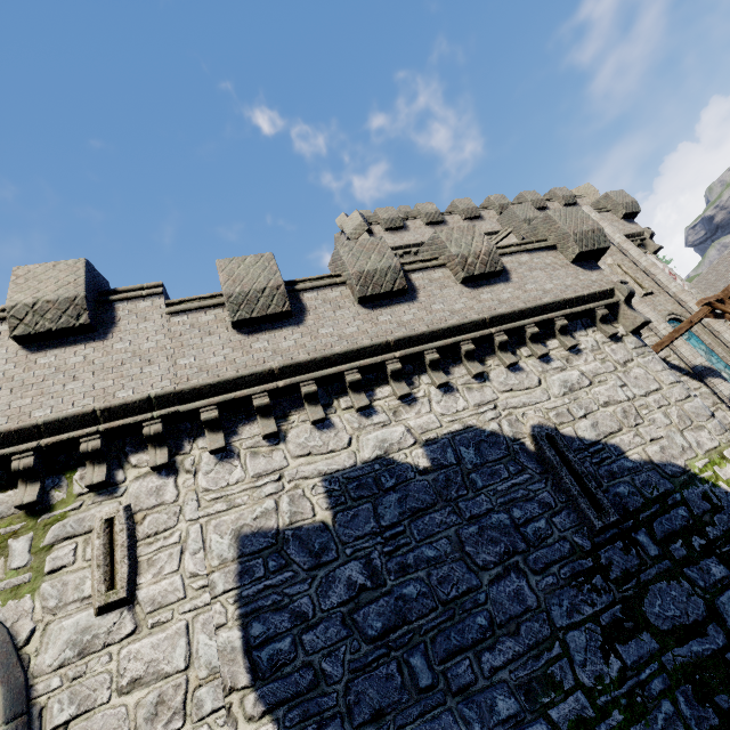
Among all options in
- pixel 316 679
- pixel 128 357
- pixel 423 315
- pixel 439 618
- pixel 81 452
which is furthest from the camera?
pixel 423 315

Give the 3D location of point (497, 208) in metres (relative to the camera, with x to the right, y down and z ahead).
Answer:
(9.47, -11.18, 26.02)

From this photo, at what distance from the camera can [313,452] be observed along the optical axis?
7305mm

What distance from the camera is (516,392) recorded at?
8742mm

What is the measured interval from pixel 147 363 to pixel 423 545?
6422 millimetres

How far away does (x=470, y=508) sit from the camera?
7.05m

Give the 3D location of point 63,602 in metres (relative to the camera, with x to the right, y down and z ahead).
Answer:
(-4.53, 3.57, 5.48)

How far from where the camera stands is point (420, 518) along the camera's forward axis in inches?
269

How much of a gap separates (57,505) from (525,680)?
811cm

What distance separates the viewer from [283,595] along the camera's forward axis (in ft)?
19.3

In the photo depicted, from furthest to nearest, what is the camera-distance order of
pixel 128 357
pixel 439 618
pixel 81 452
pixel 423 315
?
pixel 423 315, pixel 128 357, pixel 81 452, pixel 439 618

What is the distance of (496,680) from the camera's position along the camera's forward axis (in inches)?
221

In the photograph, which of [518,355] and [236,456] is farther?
[518,355]

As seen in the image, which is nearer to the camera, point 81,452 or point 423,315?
point 81,452

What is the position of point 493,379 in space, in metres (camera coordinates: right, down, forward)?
(3.13, 0.35, 8.89)

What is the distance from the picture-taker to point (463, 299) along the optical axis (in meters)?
9.64

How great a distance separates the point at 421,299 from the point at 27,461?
8.56 m

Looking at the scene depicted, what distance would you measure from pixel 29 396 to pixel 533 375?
34.9 ft

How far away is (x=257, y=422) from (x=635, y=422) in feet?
28.7

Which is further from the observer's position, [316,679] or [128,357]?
[128,357]

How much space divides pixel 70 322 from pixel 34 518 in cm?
367

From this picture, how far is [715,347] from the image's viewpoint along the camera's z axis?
54.1 ft

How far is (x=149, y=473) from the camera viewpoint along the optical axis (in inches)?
263
